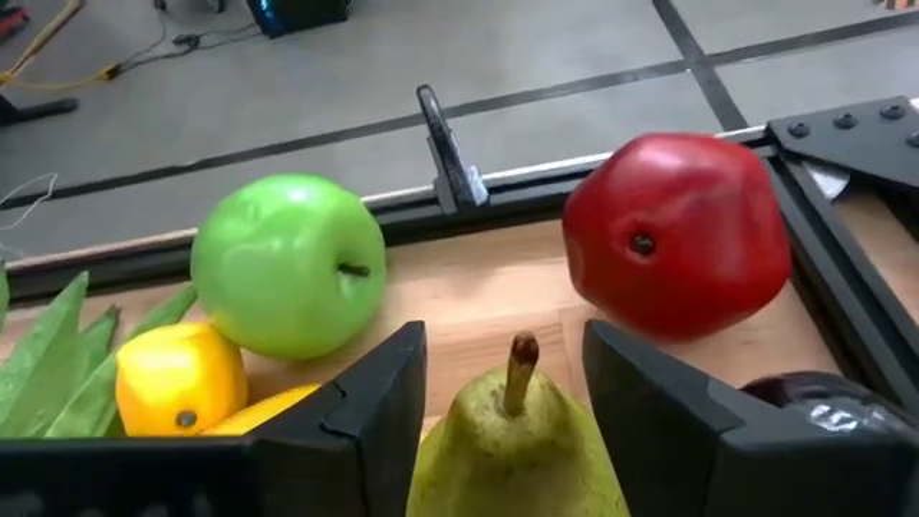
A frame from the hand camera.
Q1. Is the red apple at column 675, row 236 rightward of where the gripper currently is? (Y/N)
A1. Y

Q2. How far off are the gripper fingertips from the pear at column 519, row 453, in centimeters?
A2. 2.6

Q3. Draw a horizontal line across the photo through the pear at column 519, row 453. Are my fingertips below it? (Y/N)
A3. N

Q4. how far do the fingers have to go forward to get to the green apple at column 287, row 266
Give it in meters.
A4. 0.068

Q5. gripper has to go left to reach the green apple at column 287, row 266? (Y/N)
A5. Y

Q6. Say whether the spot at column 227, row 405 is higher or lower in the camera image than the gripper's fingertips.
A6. lower

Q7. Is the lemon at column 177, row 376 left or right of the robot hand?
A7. left

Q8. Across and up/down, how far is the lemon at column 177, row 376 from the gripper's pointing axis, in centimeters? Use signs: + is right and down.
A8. -12.2, 4.8

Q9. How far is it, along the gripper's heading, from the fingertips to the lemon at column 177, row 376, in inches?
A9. 2.1

